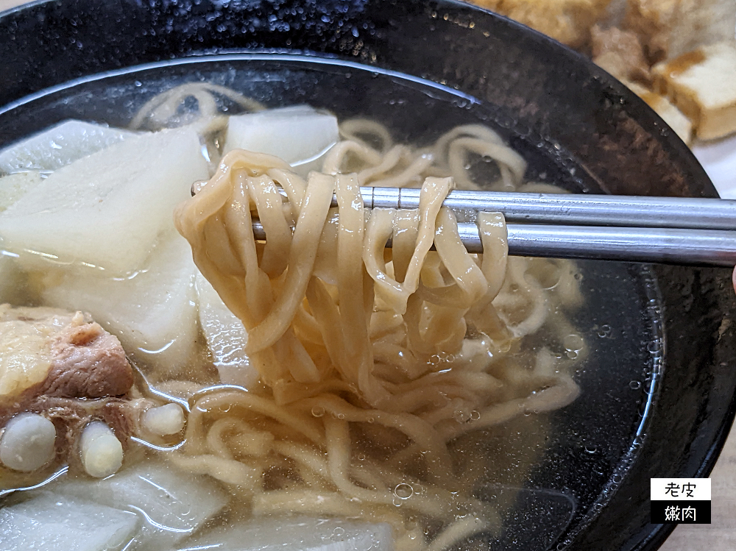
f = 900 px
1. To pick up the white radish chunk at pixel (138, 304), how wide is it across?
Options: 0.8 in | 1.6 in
1.6 in
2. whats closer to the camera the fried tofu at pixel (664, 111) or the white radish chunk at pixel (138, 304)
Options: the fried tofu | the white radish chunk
the white radish chunk
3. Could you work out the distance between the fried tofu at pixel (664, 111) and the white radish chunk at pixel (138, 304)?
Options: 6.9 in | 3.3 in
6.9 in
